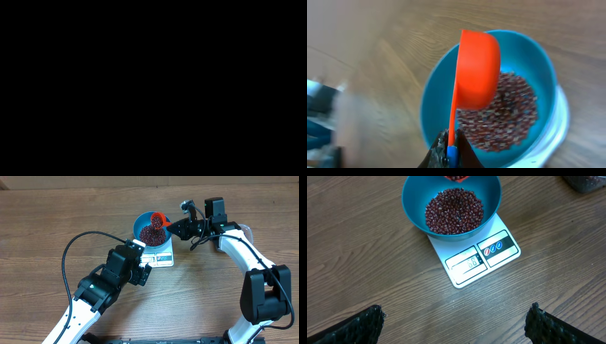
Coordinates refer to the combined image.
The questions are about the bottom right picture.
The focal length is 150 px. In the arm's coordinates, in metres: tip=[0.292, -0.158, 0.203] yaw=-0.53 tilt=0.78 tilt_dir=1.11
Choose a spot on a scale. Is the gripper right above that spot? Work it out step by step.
Scale: at (494, 255)
Going straight down, the gripper lands at: (463, 311)
Gap right in the picture: about 0.064 m
Gap up in the picture: about 0.107 m
Picture right, in the arm's axes = (cos(yaw), sin(yaw)) = (cos(-0.53), sin(-0.53)) = (0.863, -0.506)
Picture up, in the arm's axes = (-sin(yaw), cos(yaw)) = (0.506, 0.863)
Move = gap right * picture right + gap up * picture up = 0.064 * (0.863, -0.506) + 0.107 * (0.506, 0.863) = (0.109, 0.060) m
Target = tip + move = (0.292, -0.158) + (0.109, 0.060) = (0.401, -0.098) m
Distance to move = sqrt(0.109^2 + 0.060^2) = 0.124 m
Lined up (within 0.02 m)? 0.124 >= 0.02, so no
